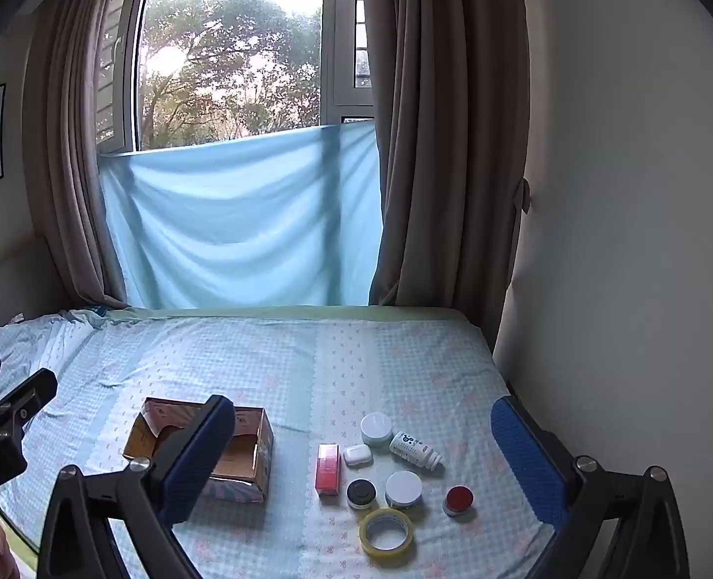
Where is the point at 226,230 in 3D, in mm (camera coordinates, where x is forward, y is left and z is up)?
(1154, 535, 249)

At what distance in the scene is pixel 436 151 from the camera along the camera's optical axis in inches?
31.90

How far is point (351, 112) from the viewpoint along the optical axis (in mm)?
966

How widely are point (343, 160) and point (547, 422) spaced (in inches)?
43.69

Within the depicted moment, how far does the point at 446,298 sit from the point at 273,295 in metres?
0.725

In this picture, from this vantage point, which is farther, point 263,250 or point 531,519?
point 263,250

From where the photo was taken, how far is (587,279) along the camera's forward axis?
592 mm

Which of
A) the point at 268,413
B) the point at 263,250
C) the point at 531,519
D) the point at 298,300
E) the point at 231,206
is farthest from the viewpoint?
the point at 298,300

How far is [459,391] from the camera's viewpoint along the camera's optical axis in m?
0.722

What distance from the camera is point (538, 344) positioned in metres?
0.806

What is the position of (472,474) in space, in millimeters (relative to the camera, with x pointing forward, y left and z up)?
(510, -243, -381)

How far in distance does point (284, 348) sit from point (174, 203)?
31.95 inches

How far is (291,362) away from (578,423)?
81.2cm

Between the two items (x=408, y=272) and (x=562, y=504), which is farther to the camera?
(x=408, y=272)

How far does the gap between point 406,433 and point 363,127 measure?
0.984m

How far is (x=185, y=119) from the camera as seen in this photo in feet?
3.136

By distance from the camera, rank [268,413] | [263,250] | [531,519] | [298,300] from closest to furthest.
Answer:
[531,519] < [268,413] < [263,250] < [298,300]

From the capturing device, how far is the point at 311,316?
3.327ft

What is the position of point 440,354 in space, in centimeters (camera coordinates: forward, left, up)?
(84.4, -24.4, -18.8)

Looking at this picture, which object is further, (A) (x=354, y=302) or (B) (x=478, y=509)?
(A) (x=354, y=302)

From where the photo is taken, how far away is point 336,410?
2.246ft

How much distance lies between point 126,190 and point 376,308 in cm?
123.9

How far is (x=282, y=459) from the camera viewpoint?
0.565 meters
